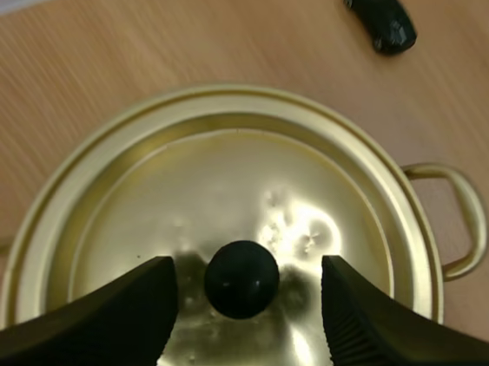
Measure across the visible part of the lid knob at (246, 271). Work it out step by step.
Actual span ≈ 2.7 cm
Opposite edges: (219, 313), (263, 247)
Span in pixels = sqrt((263 - 219)^2 + (313 - 247)^2) = 79 px
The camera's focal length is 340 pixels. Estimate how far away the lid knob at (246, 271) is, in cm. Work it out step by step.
Depth = focal length * actual span / span in pixels = 340 * 2.7 / 79 = 11.6 cm
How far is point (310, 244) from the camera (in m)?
0.146
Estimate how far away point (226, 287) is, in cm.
11.2
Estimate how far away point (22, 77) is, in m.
0.212
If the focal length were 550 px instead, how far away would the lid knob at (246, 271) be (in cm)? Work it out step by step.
Depth = focal length * actual span / span in pixels = 550 * 2.7 / 79 = 18.8 cm
